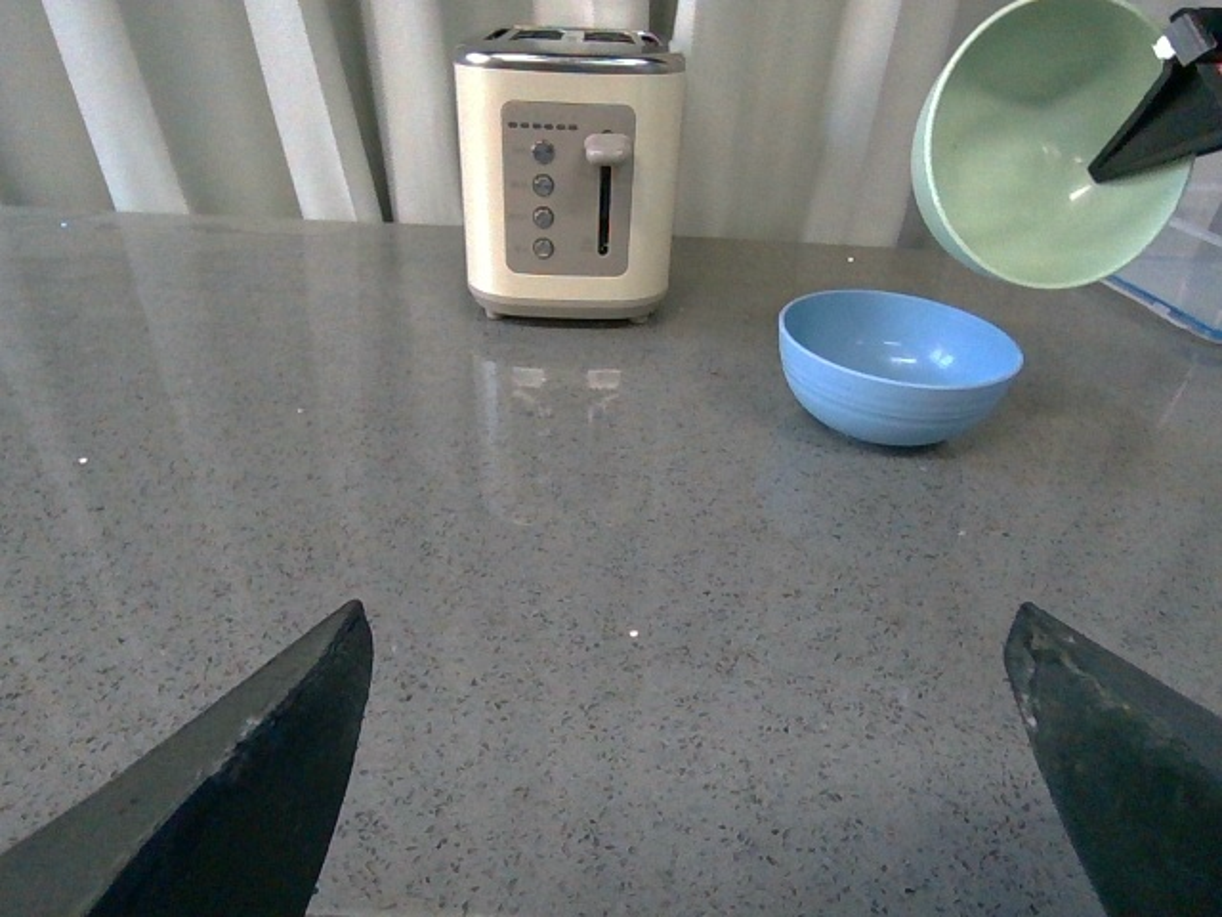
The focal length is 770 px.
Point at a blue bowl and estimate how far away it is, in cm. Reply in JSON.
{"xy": [898, 392], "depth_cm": 38.1}
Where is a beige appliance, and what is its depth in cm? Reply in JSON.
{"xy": [569, 113], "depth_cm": 47.6}
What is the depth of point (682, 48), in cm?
68.2
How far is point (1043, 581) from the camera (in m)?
0.344
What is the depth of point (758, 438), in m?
0.440
